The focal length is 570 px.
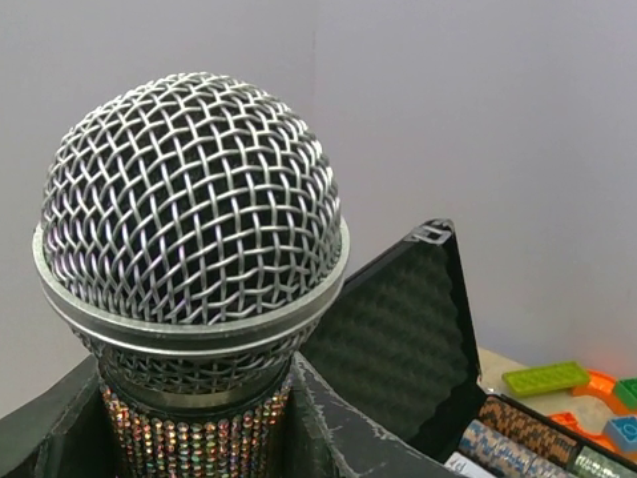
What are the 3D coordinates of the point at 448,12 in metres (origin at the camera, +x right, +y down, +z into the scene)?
(0.141, -0.250, 0.675)

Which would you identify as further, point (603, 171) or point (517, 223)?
point (517, 223)

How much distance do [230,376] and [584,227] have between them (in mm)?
685

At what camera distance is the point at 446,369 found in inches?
25.89

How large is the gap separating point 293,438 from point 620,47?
0.618 m

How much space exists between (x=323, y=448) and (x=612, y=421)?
0.683 metres

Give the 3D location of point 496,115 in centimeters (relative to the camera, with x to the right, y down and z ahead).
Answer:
(19.9, -14.0, 69.7)

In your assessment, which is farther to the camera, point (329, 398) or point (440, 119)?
point (440, 119)

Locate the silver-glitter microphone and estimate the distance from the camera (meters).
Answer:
[190,224], 0.077 meters

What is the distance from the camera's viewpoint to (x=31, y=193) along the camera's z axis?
0.468 m

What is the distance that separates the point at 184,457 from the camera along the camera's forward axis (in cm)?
10.2

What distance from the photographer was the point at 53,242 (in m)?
0.082

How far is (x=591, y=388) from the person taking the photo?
0.725 meters

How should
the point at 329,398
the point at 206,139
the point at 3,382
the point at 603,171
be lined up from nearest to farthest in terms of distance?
the point at 206,139 < the point at 329,398 < the point at 3,382 < the point at 603,171

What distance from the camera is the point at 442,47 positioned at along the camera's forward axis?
696 millimetres

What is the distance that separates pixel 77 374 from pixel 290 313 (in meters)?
0.059

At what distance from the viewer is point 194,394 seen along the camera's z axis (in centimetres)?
9.4

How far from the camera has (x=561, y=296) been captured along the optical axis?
29.44 inches
